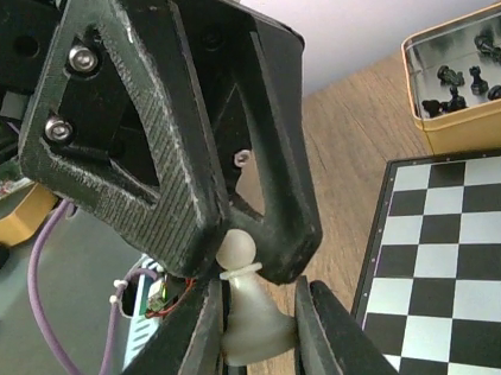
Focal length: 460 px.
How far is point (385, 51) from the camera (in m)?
0.741
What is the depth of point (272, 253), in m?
0.099
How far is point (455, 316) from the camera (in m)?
0.319
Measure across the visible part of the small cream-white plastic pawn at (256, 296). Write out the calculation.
Real size ≈ 2.4 cm
Edges: (254, 244), (259, 361)
Size in the image = √((259 − 254)² + (361 − 244)²) = 117 px
